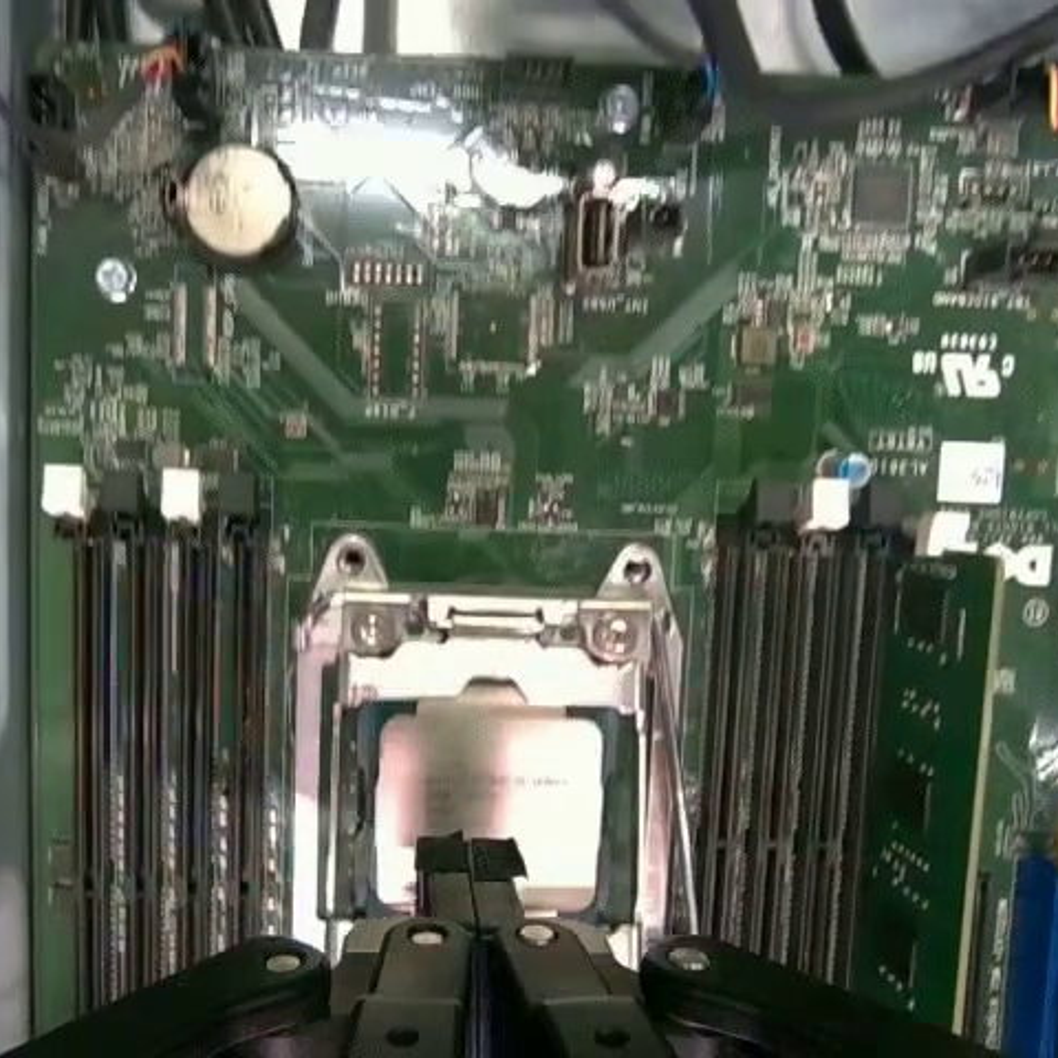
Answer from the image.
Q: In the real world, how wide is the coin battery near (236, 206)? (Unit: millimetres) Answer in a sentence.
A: The real-world width of the coin battery near (236, 206) is close to 21 millimetres.
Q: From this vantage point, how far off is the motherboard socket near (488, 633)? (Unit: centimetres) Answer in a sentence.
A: The distance between the lens and the motherboard socket near (488, 633) is 16.9 centimetres.
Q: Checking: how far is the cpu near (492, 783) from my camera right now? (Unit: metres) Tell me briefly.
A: The depth of the cpu near (492, 783) is 0.169 metres.
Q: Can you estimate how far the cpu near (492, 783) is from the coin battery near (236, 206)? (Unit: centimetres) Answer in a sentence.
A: The vector from the coin battery near (236, 206) to the cpu near (492, 783) has a length of 12.0 centimetres.
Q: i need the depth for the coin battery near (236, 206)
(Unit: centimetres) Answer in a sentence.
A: In camera coordinates, the coin battery near (236, 206) has a depth of 16.1 centimetres.
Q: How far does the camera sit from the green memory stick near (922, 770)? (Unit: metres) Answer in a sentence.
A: The green memory stick near (922, 770) lies at roughly 0.158 metres from the camera.
